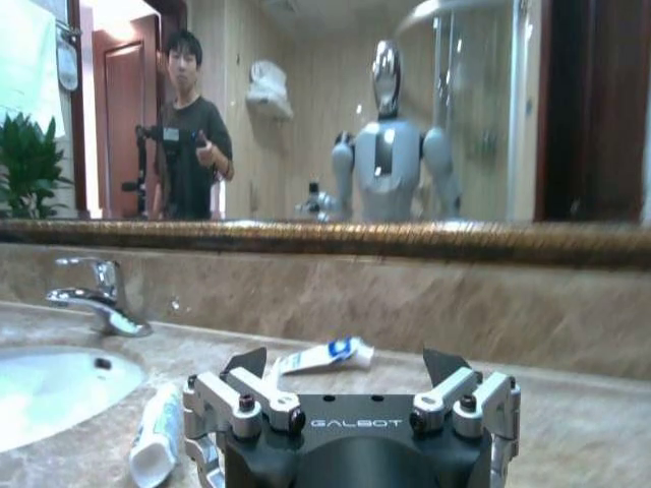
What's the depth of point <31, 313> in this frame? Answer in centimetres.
80.9 centimetres
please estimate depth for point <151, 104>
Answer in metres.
2.303 metres
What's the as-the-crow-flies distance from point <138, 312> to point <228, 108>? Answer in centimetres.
187.1 centimetres
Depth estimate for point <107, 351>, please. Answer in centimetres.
61.5 centimetres
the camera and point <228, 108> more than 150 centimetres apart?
Yes
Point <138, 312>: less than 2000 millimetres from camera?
Yes
